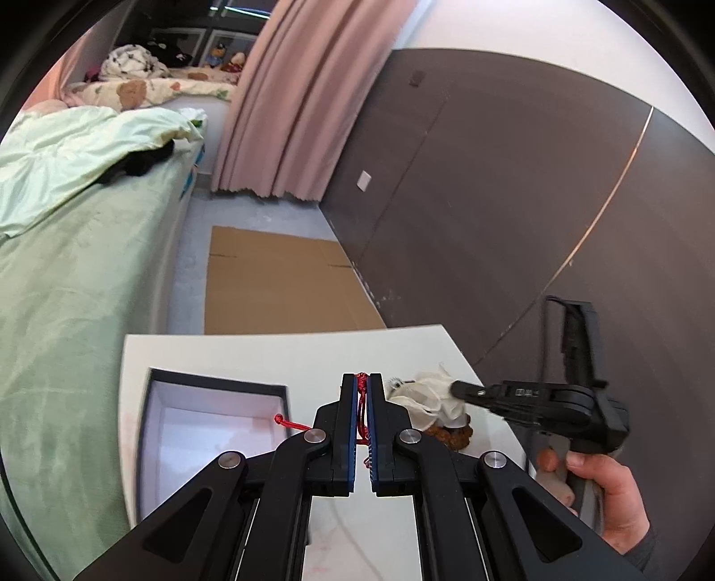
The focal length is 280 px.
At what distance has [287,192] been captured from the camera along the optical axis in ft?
5.445

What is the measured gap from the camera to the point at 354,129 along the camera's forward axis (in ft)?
4.517

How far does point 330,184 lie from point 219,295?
1.083 m

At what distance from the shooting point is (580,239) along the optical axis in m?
0.492

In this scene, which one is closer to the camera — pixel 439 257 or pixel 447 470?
pixel 447 470

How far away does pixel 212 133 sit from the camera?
3.555 feet

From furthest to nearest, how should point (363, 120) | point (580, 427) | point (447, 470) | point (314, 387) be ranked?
point (363, 120) > point (314, 387) > point (580, 427) > point (447, 470)

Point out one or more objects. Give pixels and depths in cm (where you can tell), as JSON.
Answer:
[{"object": "pouch", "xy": [425, 393], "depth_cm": 26.3}, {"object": "red cord bracelet", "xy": [361, 402]}, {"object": "open black box", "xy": [215, 383], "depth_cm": 17.3}]

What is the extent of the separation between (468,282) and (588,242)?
0.392 metres

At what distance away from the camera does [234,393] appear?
0.181 metres

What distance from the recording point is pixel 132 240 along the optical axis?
296mm

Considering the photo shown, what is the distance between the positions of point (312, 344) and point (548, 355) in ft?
1.949

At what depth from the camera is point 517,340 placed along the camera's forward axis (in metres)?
0.649

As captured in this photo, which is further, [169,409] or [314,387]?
[314,387]

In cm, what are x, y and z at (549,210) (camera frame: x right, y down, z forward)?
(49.8, -26.3, 55.8)

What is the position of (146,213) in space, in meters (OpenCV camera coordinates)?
(-0.372, -0.170, 0.352)

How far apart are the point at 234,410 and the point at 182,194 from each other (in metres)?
0.860

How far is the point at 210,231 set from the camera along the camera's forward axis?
109.8 centimetres
